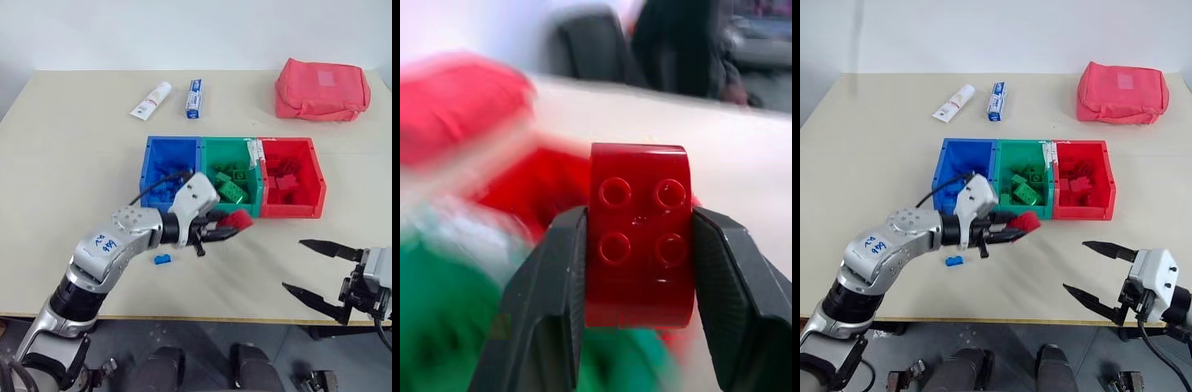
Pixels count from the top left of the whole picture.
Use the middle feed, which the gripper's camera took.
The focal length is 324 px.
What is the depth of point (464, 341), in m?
0.21
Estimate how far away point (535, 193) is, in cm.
30.7
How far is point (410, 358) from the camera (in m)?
0.20
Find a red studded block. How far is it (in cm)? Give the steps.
Pixel: (640, 236)
Edges: (639, 326), (643, 144)
Apparent size = sqrt((643 - 639)**2 + (326 - 144)**2) = 182 px
Physical size ~ 5.5 cm
Depth = focal length * physical size / apparent size = 324 * 5.5 / 182 = 9.8 cm
